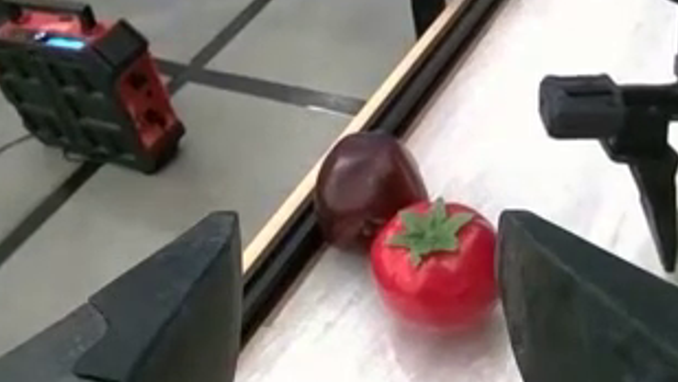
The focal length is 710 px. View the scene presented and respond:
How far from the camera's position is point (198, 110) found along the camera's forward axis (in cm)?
213.8

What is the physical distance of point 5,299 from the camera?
5.727 ft

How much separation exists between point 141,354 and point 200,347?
16 millimetres

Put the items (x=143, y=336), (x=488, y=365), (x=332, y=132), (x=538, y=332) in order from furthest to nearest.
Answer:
(x=332, y=132) → (x=488, y=365) → (x=538, y=332) → (x=143, y=336)

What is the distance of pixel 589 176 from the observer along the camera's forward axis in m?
0.461

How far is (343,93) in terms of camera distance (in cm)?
204.3

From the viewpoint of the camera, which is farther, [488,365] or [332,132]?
[332,132]

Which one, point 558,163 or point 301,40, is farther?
point 301,40

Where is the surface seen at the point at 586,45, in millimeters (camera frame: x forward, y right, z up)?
(556, 193, 115)

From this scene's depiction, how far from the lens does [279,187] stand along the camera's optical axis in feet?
5.984

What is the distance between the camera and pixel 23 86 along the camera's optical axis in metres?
1.960

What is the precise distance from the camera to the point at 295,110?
2.038m

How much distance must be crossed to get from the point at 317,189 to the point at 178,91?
74.34 inches

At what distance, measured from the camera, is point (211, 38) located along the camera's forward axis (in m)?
2.418

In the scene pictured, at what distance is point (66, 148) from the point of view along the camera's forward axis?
2.106 meters

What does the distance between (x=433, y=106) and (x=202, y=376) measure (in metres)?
0.473

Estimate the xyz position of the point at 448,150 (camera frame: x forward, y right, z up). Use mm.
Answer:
(502, 76, 30)

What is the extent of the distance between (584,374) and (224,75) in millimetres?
2223

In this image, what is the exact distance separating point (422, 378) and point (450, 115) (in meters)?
0.216

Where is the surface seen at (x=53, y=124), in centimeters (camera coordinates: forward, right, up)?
(202.2, -83.5, 19.7)

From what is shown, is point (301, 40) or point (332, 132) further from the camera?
point (301, 40)

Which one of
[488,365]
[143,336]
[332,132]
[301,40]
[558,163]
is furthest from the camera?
[301,40]

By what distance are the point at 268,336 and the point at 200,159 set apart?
5.255ft
